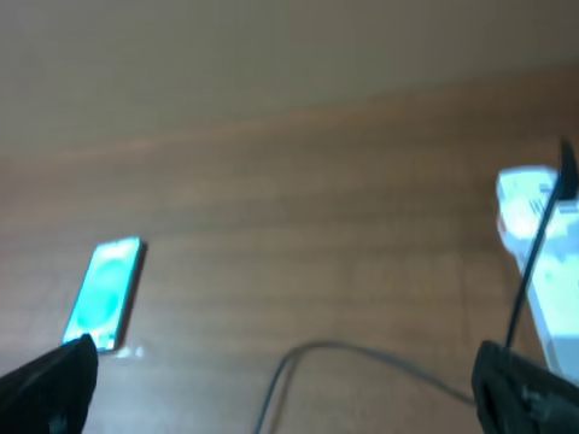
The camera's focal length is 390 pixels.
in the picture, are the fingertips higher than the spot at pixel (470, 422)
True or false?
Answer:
true
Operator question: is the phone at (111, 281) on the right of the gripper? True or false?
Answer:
false
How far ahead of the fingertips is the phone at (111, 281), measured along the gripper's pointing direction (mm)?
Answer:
307 millimetres
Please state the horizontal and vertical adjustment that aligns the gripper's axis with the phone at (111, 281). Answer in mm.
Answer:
left 204 millimetres and down 185 millimetres
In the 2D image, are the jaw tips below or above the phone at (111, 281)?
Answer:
below
